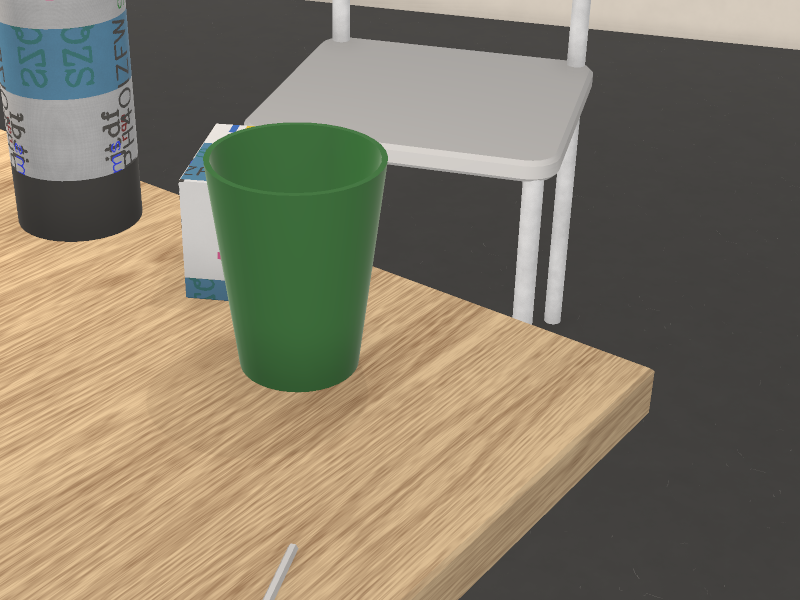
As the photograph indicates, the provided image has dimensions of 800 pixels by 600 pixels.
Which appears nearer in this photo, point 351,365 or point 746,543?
point 351,365

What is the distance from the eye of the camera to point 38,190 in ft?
2.549

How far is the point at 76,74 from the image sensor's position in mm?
741

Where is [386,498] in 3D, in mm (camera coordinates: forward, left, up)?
(582, 6, -88)

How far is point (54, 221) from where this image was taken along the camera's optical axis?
30.87 inches

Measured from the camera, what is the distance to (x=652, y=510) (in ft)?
5.951

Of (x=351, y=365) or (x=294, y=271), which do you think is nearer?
(x=294, y=271)

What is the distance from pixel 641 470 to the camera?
189.3 cm

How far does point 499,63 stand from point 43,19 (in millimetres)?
1372

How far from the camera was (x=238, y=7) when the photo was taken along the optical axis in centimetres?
378.2

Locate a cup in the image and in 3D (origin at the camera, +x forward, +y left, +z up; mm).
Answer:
(297, 246), at (603, 47, 25)

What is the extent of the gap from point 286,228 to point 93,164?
221mm

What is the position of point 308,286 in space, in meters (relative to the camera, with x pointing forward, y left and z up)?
(0.617, 0.043, 0.006)

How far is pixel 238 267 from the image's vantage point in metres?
0.622

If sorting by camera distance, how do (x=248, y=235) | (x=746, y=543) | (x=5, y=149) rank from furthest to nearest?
1. (x=746, y=543)
2. (x=5, y=149)
3. (x=248, y=235)

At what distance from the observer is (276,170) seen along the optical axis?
26.26 inches

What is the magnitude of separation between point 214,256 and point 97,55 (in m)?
0.137

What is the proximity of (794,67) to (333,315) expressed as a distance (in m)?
3.062
